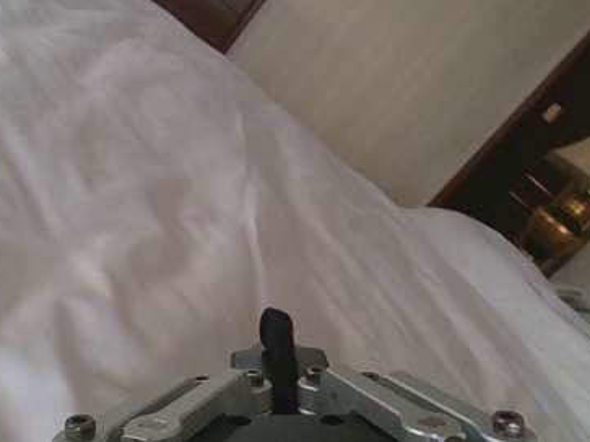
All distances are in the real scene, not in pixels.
The vector from the spot at <576, 278> to the spot at <540, 0> has a length of 1.68 m.
From the look of it, the spot at <231, 13> is 2.90 m from the camera.
From the viewpoint of this photo, the spot at <374, 67> is 3.58 m away.
The spot at <540, 0> is at a depth of 3.58 m.
From the look of it, the spot at <576, 278> is 2.73 m from the camera.
Along the camera's viewing axis, the spot at <135, 299> is 0.37 m out.
